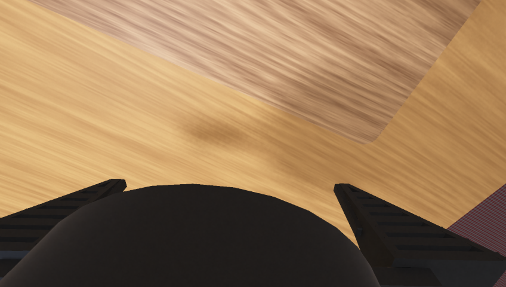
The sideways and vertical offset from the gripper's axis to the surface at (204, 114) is 2.5 cm to the left and 0.8 cm up.
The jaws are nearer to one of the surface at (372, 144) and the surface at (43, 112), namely the surface at (372, 144).
